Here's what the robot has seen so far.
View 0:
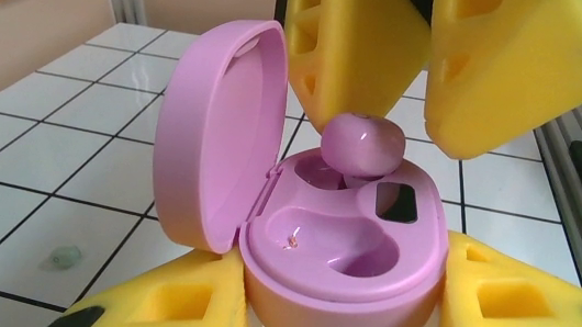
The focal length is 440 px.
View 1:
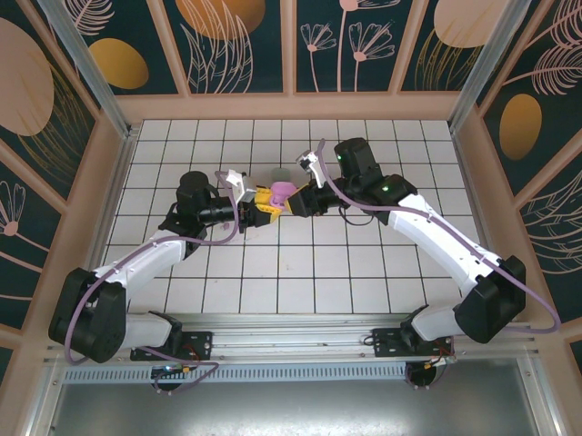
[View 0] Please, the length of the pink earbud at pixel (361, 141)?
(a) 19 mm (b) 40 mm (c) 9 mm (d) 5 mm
a
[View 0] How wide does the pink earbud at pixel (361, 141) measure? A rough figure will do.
14 mm
